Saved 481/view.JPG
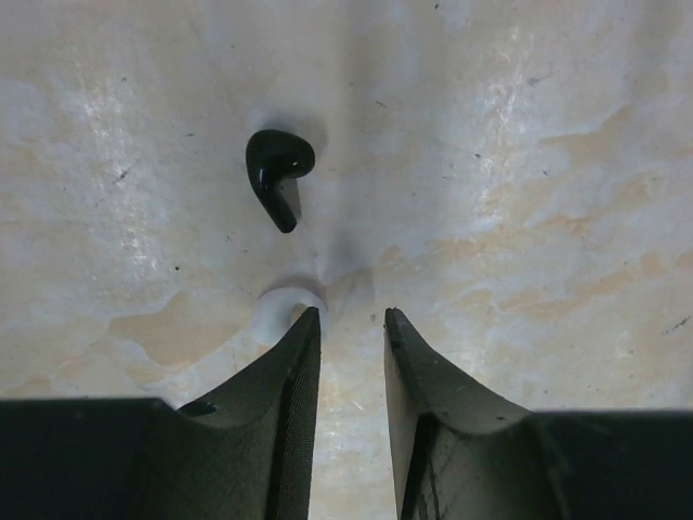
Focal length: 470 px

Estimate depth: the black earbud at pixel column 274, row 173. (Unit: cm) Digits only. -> 12.4
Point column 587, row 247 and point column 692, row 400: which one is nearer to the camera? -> point column 587, row 247
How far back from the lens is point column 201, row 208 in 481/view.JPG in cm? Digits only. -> 14.1
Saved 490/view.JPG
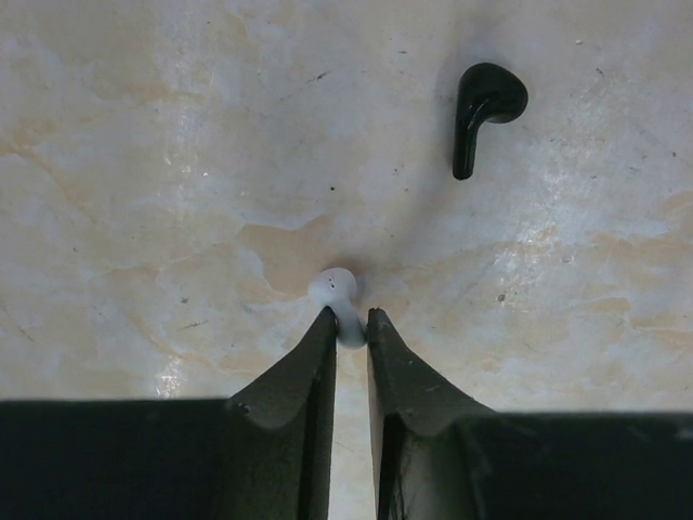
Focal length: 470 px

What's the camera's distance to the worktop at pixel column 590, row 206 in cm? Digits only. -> 14.1
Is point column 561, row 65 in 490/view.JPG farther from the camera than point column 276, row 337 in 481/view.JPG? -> Nope.
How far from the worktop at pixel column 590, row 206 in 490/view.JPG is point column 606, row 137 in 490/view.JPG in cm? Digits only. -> 2.1
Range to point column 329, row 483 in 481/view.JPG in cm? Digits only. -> 20.9
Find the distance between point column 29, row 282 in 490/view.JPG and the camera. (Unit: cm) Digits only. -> 16.9
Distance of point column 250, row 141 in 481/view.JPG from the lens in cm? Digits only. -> 12.4
